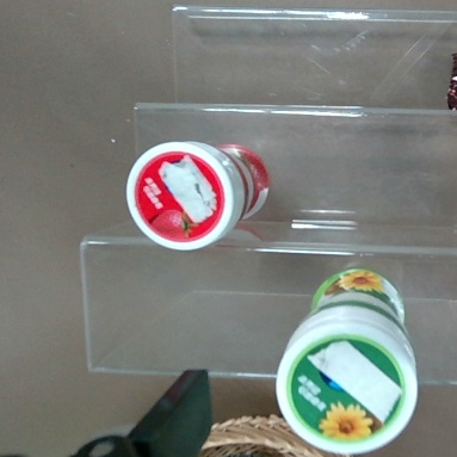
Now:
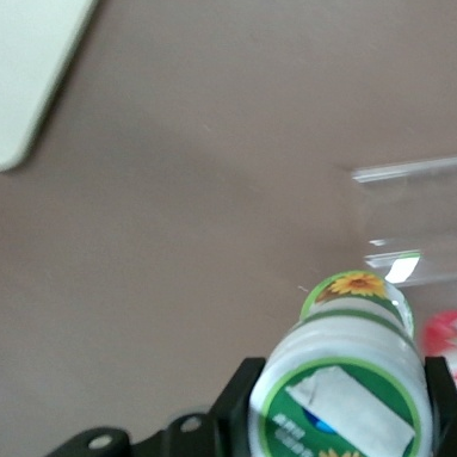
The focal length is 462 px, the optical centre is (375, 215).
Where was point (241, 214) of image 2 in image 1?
[53, 39]
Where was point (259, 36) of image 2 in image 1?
out of view
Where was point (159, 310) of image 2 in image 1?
out of view
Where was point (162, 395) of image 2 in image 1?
out of view
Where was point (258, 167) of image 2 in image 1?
out of view
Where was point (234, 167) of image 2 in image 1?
out of view
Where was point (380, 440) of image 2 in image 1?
moved
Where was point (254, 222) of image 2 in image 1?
[67, 51]
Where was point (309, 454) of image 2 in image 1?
moved
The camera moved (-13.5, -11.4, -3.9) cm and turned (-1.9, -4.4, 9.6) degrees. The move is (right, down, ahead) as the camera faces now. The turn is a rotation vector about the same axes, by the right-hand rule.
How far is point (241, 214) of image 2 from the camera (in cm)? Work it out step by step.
Same point in image 1: (53, 39)
Lens distortion: too large to triangulate
Depth ≈ 43.6 cm
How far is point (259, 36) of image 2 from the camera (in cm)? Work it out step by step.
Same point in image 1: out of view, so can't triangulate
Depth ≈ 40.5 cm
